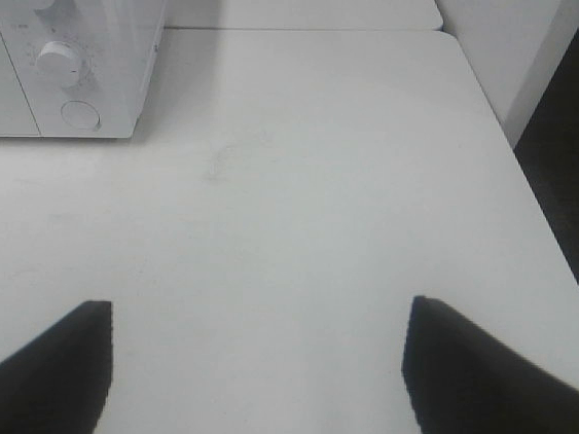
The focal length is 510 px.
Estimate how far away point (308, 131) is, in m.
0.56
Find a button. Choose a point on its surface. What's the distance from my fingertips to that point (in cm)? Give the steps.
Where the fingertips would meet: at (260, 335), depth ≈ 12.0 cm
Button: at (79, 114), depth ≈ 50.2 cm
Forward = object depth - fingertip depth = 50.2 - 12.0 = 38.2 cm
Right of the fingertips ≈ -17.5 cm
Down from the fingertips ≈ -11.7 cm
Straight-line distance = √(forward² + right² + down²) = √(38.2² + (-17.5)² + (-11.7)²) = 43.6 cm
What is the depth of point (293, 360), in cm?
38.2
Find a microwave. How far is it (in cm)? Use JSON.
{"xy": [38, 55], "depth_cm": 45.4}
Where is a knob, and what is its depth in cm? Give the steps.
Position in the image: (59, 62)
Edges: (51, 81), (70, 44)
Size in the image = √((70 - 51)² + (81 - 44)²) = 42 px
Physical size ≈ 3.7 cm
Depth = focal length × physical size / size in the image = 510 × 3.7 / 42 = 44.9 cm
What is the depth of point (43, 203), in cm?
48.7
